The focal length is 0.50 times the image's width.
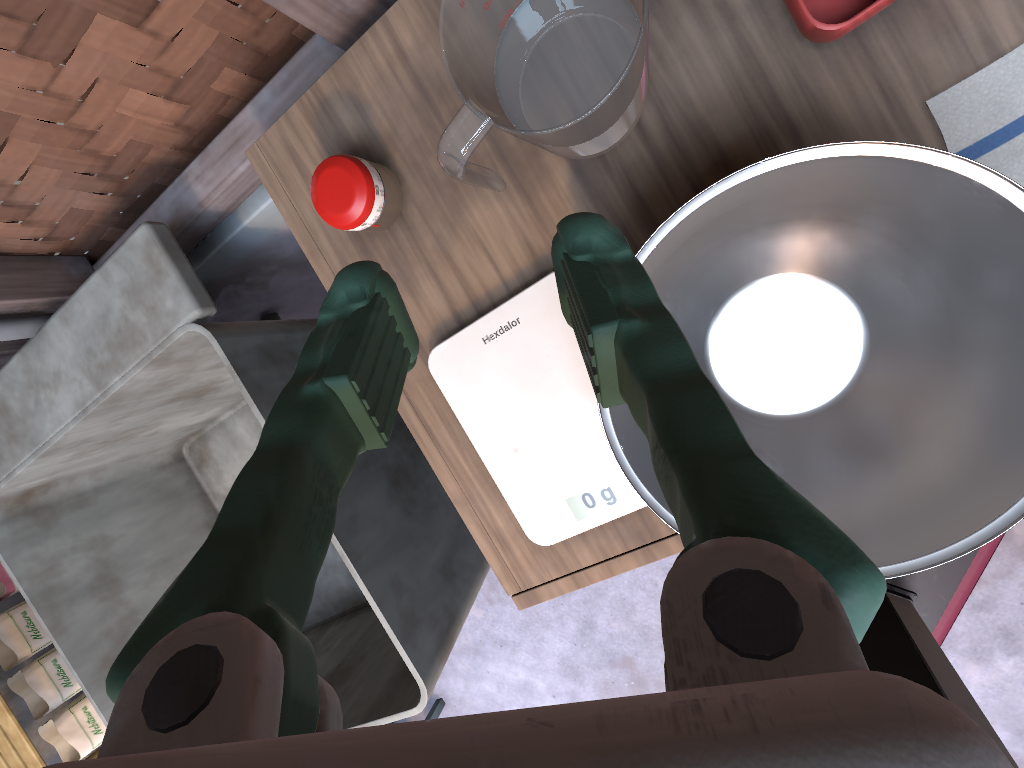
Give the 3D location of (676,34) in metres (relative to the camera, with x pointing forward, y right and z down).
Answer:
(0.400, 0.124, -0.263)

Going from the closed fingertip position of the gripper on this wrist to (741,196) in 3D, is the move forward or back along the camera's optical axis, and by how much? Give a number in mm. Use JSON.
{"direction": "forward", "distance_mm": 196}

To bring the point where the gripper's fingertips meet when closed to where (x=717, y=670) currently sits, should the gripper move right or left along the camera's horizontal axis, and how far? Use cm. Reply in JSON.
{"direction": "right", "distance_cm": 2.8}

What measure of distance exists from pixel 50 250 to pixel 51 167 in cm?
16.6

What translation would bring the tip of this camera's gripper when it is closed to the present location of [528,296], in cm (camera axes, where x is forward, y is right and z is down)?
(32.7, 2.2, -5.3)

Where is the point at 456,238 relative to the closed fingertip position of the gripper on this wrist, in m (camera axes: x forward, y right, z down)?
(0.355, -0.043, -0.111)

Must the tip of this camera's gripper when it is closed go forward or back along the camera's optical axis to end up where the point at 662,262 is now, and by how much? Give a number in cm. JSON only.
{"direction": "forward", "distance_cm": 22.9}

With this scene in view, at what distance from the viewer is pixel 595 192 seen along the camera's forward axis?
442mm

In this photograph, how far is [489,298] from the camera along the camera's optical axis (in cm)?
49.1

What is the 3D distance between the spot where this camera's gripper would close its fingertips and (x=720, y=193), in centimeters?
23.2

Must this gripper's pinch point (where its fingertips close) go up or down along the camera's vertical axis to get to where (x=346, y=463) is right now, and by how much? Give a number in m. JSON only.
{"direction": "down", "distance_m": 0.039}

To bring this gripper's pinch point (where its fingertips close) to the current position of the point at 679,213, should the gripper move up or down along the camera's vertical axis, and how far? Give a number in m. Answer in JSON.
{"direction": "up", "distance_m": 0.078}

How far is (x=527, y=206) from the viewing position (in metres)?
0.46

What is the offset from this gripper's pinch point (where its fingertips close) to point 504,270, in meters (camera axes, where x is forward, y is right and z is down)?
(0.347, 0.001, -0.080)

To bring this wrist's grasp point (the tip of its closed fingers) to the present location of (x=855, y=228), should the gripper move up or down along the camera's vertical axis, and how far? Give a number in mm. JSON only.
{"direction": "up", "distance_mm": 82}

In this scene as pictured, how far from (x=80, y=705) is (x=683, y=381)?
5.799 ft

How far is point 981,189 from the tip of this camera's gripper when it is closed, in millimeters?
296

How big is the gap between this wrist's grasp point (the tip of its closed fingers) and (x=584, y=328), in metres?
0.04

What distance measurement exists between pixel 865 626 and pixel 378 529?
613 mm

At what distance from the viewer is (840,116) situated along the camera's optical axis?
38.0 centimetres
